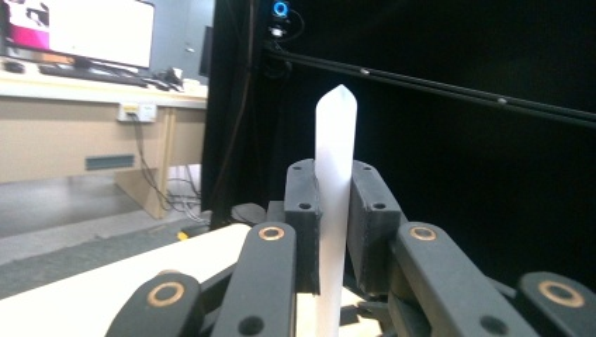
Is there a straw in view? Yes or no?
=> yes
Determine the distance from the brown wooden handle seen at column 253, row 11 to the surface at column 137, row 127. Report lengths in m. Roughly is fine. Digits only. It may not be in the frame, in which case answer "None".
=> None
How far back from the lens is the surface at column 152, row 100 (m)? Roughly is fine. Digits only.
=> 1.46
